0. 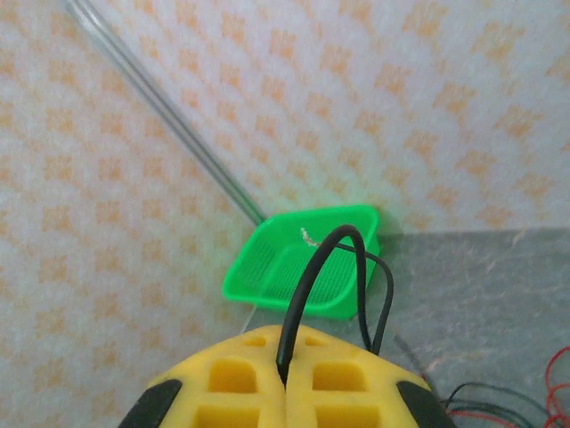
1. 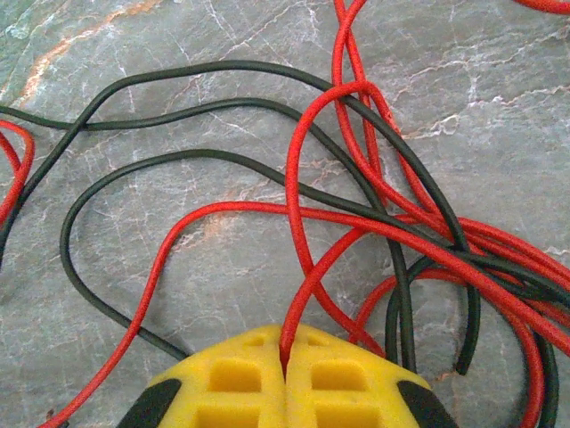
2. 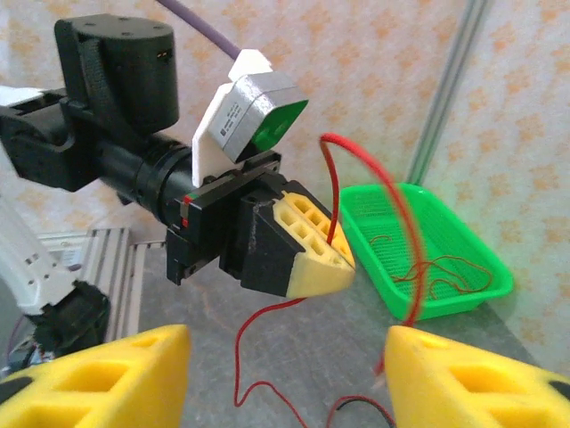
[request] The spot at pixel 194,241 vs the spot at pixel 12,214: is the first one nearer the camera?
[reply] Yes
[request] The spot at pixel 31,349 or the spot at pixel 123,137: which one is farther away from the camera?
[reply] The spot at pixel 31,349, it's more distant.
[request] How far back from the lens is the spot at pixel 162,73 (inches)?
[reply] 8.2 in.
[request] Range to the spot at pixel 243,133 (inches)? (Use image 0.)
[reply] I'd estimate 30.6 in.
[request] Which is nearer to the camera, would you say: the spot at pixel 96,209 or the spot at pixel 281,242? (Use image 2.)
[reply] The nearer one is the spot at pixel 281,242.
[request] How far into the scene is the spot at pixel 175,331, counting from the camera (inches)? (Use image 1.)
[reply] Looks like 5.0 in.
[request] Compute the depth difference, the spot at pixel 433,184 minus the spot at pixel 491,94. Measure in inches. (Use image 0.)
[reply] Roughly 6.2 in.
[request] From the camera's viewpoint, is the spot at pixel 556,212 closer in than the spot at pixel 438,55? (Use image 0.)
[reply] No
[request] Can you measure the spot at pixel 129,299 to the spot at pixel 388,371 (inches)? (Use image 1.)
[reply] About 4.1 in apart.
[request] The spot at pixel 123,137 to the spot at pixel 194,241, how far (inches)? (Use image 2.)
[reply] About 3.6 in.
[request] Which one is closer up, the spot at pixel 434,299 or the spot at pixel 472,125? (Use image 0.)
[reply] The spot at pixel 472,125.
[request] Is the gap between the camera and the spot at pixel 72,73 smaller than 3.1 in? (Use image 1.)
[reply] No
